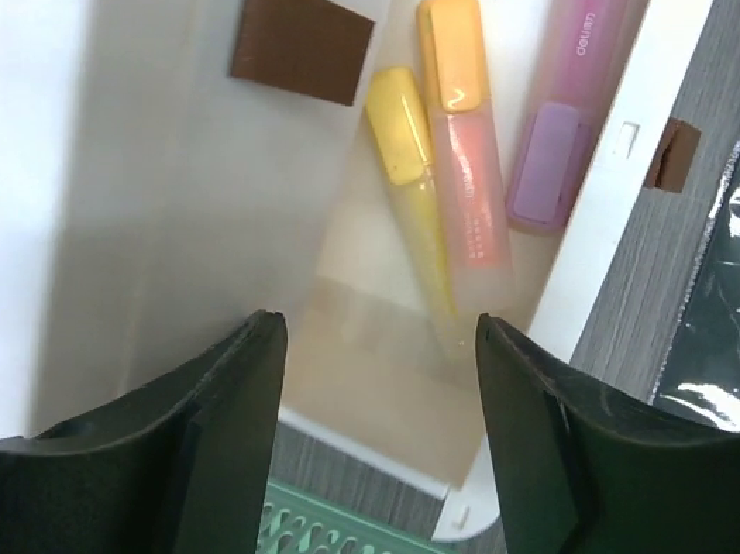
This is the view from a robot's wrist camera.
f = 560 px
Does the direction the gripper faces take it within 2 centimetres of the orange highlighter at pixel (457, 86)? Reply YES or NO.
NO
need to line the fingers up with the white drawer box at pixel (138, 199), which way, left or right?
left
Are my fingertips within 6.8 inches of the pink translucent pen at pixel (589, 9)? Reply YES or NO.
YES
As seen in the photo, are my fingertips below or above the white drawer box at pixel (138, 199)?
below
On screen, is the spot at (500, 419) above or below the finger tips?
below
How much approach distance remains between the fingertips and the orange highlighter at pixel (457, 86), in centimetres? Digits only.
9.4
